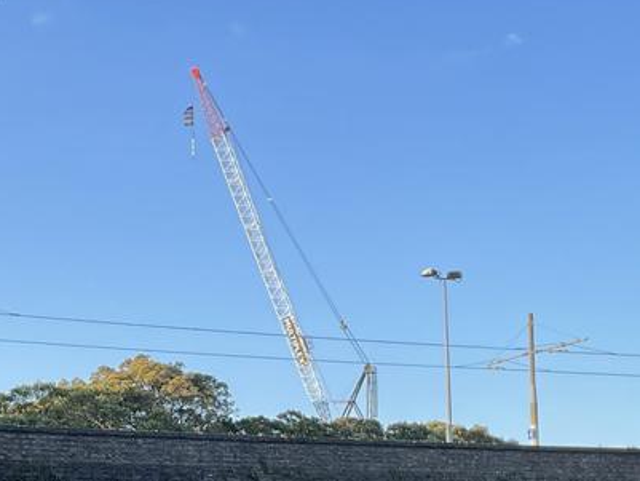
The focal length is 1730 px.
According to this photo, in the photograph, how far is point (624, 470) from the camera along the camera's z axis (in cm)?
4666

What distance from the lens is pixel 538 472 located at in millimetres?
45269

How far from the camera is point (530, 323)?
65.6 metres

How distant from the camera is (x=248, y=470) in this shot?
40.9 m

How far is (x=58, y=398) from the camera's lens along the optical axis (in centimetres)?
6800

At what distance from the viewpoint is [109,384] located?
72.3 meters
